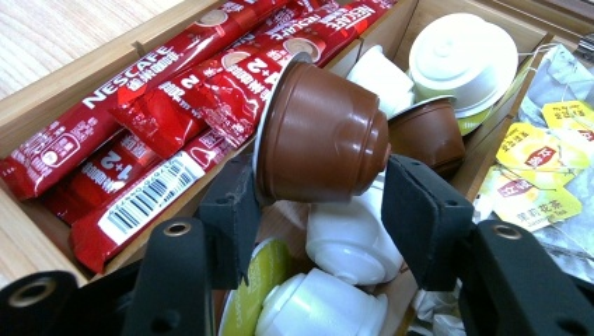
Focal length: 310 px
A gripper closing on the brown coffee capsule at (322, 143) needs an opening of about 3.7cm.
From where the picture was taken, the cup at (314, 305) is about 9.7cm away.
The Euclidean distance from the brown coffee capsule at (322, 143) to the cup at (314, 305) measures 5.3cm.
